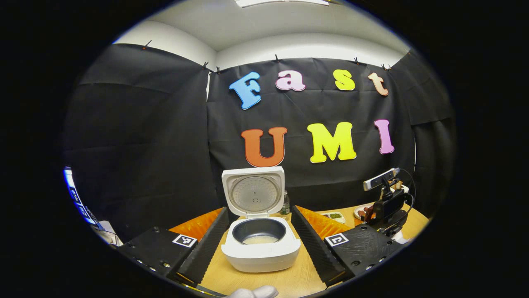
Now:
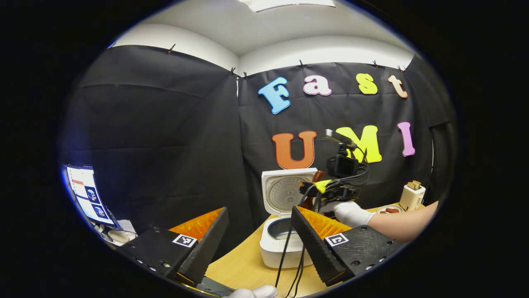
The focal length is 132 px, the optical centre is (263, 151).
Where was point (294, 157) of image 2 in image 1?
[264, 154]
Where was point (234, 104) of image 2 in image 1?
[203, 100]
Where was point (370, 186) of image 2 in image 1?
[343, 184]
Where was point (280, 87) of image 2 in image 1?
[252, 82]
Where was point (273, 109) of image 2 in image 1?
[243, 104]
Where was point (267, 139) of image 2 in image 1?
[236, 135]
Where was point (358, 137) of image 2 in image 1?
[331, 134]
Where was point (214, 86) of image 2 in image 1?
[183, 81]
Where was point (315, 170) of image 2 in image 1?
[280, 169]
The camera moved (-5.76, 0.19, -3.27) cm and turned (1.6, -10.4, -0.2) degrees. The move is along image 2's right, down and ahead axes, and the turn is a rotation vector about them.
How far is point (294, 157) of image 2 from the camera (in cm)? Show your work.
In image 1: (264, 154)
Lens distortion: small
Corrected for the turn = (264, 154) rotated by (-1.6, 10.4, 0.2) degrees = (288, 158)
Disparity in x = 288 - 294 = -6 px, too small to triangulate
Estimated depth ≈ 87.9 cm
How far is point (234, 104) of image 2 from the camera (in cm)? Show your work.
In image 1: (203, 100)
Lens distortion: too large to triangulate
Estimated depth ≈ 97.1 cm
